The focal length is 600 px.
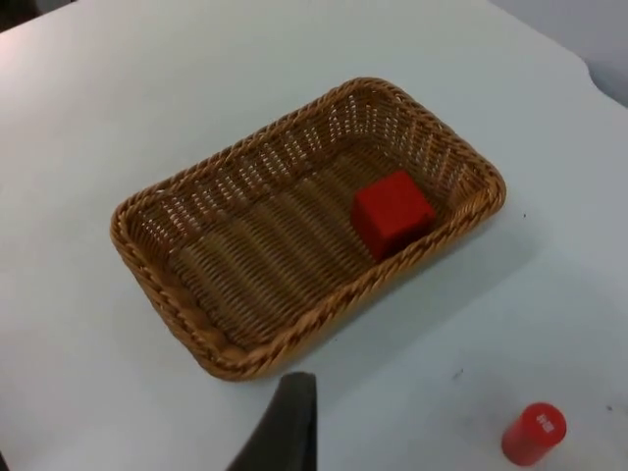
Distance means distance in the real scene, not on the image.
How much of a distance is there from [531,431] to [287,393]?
0.33m

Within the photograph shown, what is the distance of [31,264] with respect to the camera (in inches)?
21.36

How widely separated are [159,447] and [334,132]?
319mm

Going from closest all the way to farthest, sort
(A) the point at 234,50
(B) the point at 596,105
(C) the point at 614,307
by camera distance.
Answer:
(C) the point at 614,307
(B) the point at 596,105
(A) the point at 234,50

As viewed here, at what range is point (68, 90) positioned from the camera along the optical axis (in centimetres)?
66.9

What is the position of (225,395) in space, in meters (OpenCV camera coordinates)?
(-0.068, 0.112, 0.467)

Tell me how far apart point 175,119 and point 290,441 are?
59.6cm

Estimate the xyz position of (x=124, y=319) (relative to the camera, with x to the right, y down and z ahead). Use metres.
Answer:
(-0.160, 0.057, 0.508)

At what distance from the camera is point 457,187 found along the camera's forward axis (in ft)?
1.75

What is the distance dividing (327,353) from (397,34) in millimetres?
413

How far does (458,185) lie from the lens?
20.87 inches

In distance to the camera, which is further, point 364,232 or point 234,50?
point 234,50

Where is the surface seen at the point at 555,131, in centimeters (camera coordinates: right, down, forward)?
(24.6, -12.2, 61.2)

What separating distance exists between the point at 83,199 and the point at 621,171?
1.704ft

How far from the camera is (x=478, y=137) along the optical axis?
61.1 centimetres

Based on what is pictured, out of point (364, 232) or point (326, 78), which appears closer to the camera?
point (364, 232)

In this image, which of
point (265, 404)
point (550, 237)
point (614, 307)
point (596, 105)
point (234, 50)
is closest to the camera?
point (265, 404)

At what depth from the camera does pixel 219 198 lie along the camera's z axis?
1.750ft

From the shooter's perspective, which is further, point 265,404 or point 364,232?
point 364,232

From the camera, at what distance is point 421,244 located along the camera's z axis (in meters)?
0.47

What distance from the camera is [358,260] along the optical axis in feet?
1.70

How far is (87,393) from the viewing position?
18.61 inches

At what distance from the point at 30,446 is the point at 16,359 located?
0.08 metres
